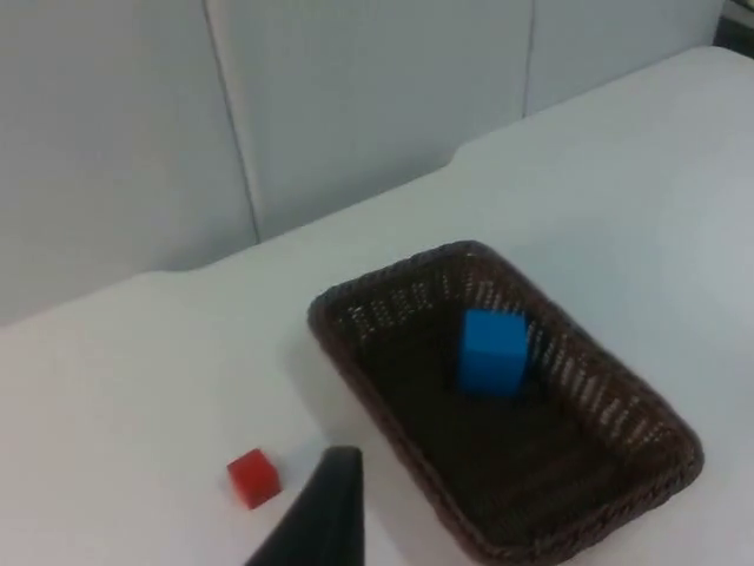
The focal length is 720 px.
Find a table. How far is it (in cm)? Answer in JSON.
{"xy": [118, 389], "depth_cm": 65.2}
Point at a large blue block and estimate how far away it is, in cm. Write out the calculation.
Location: (491, 350)
Edge pixels: (491, 395), (496, 310)
Apparent size = √((496 − 491)² + (395 − 310)²) = 85 px
True size ≈ 7.2 cm
Depth = focal length × true size ÷ apparent size = 720 × 7.2 ÷ 85 = 61.0 cm
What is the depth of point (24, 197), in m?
0.65
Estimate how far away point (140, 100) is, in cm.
65.5
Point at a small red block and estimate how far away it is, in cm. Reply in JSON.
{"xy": [252, 478], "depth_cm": 54.5}
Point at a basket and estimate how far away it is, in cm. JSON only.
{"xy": [506, 413], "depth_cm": 60.3}
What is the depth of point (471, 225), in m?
0.81
